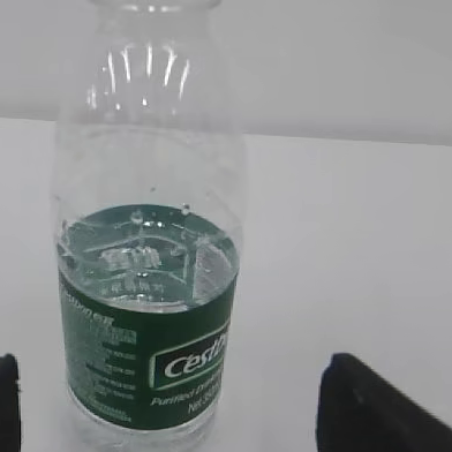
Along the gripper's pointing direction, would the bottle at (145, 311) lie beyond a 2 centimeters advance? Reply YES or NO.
YES.
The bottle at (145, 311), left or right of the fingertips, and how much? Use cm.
left by 0.5
